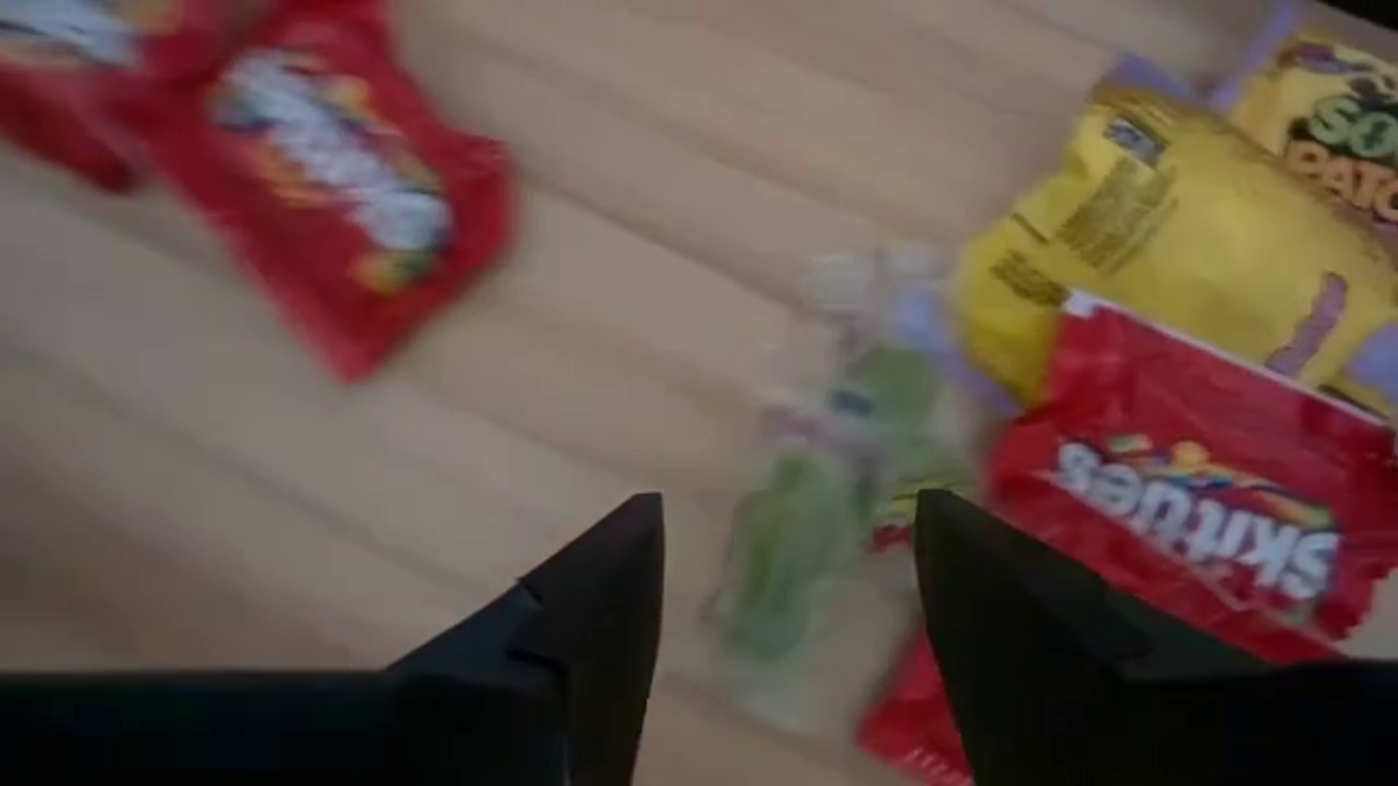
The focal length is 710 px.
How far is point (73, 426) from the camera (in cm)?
16.9
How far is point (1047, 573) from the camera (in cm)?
7.4
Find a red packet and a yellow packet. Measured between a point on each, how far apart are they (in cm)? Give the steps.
Red packet: at (352, 195), depth ≈ 15.7 cm
Yellow packet: at (1171, 225), depth ≈ 14.4 cm
Gap in the image plane ≈ 17.4 cm
Depth gap = 15.7 − 14.4 = 1.3 cm
Total distance = √(gap in the image plane² + depth gap²) = √(17.4² + 1.3²) = 17.4 cm
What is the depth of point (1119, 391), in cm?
14.8
